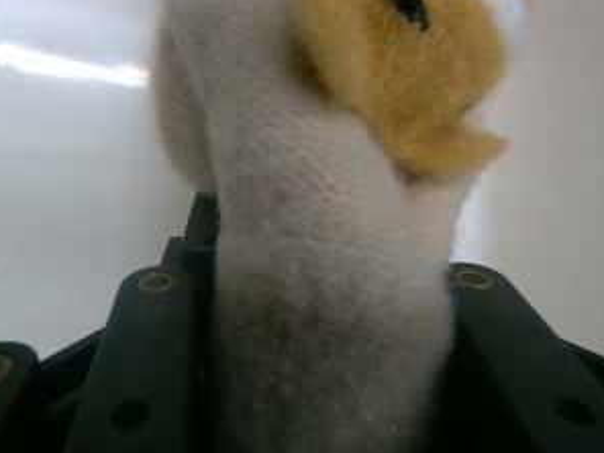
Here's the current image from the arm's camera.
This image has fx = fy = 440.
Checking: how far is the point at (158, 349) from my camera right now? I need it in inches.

Maybe 2.4 inches.

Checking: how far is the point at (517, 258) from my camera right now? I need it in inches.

Maybe 7.7 inches.

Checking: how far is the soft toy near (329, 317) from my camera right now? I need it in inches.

Maybe 2.6 inches.

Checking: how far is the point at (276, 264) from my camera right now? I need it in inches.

Maybe 2.7 inches.

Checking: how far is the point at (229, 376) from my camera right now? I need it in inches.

Maybe 2.7 inches.

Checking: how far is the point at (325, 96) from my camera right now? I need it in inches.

Maybe 2.7 inches.

